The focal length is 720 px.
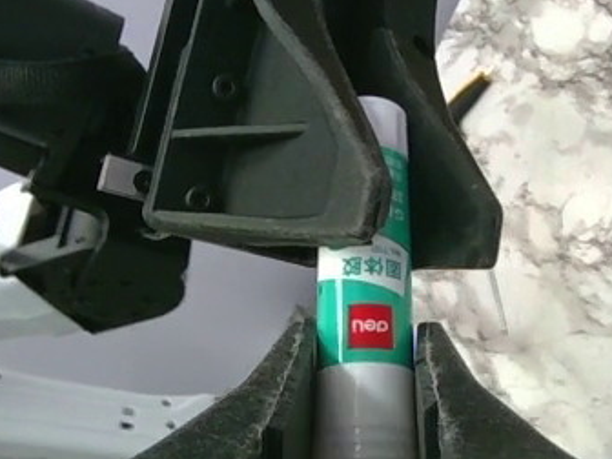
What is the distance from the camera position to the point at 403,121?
158 millimetres

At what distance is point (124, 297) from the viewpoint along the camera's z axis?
1.051 ft

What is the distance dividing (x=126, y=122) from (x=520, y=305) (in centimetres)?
32.7

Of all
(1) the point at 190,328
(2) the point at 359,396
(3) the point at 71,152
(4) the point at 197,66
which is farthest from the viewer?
(1) the point at 190,328

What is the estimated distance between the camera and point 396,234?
0.138 m

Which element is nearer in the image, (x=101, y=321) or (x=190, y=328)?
(x=101, y=321)

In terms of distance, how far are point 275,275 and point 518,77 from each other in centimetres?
37.3

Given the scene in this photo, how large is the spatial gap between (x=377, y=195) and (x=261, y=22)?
83mm

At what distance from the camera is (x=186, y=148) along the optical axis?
18.5 cm

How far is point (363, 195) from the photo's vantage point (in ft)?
0.410

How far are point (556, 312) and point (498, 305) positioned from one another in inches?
2.53

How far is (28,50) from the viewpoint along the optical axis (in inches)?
9.71

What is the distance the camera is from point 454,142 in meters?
0.149

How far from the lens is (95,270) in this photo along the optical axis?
30.5 centimetres

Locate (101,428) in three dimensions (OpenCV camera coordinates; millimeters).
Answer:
(-133, 131, 484)

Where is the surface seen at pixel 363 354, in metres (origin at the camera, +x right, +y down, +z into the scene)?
(0.010, 0.022, 0.127)

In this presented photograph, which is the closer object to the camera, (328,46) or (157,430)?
(328,46)

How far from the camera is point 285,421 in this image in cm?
9.9

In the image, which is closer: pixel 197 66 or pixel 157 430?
pixel 197 66

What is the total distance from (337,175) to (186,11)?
0.094 metres

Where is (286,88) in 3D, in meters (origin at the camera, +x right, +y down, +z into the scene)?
(-0.004, -0.032, 0.164)

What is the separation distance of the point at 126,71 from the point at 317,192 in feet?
0.502

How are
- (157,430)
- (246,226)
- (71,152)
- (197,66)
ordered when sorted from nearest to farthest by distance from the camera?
(246,226)
(197,66)
(71,152)
(157,430)
